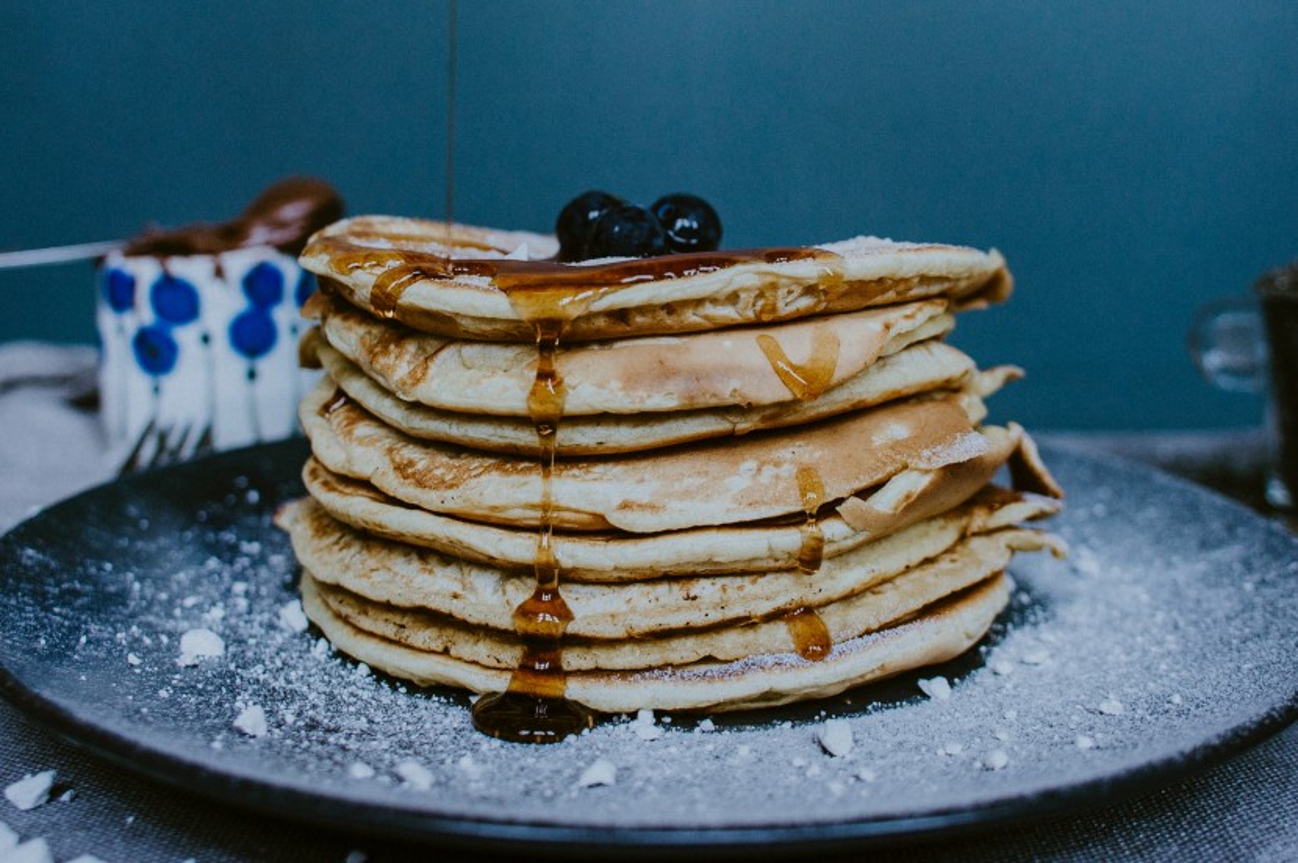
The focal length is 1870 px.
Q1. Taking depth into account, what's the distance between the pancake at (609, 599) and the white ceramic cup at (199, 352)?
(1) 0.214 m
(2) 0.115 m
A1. 1

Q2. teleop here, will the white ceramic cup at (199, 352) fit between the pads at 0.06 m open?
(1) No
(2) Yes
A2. 1

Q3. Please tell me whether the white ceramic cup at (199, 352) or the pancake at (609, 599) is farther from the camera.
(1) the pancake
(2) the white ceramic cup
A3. 2

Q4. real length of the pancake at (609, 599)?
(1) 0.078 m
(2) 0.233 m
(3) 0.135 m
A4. 3

